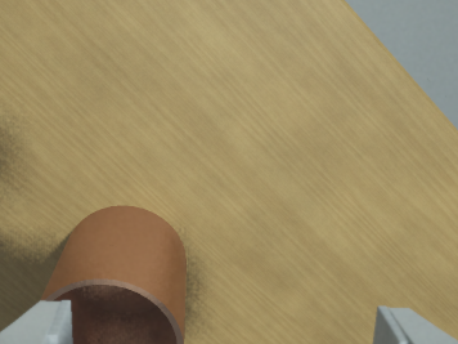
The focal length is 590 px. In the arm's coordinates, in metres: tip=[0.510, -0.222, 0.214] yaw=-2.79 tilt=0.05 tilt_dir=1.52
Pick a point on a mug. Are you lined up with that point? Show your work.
Mug: pixel (117, 318)
Where the gripper would land: (206, 115)
Offset right in the picture ≈ -0.053 m
Offset up in the picture ≈ -0.129 m
Picture right, in the arm's axes = (cos(yaw), sin(yaw)) = (cos(-2.79), sin(-2.79)) = (-0.939, -0.344)
Picture up, in the arm's axes = (-sin(yaw), cos(yaw)) = (0.344, -0.939)
Move = offset right × picture right + offset up × picture up = -0.053 × (-0.939, -0.344) + (-0.129) × (0.344, -0.939) = (0.005, 0.139) m
Goal = tip + move = (0.510, -0.222) + (0.005, 0.139) = (0.515, -0.083) m
Distance to move = √(0.005² + 0.139²) = 0.139 m
Lined up (within 0.02 m)? 0.139 ≥ 0.02, so no
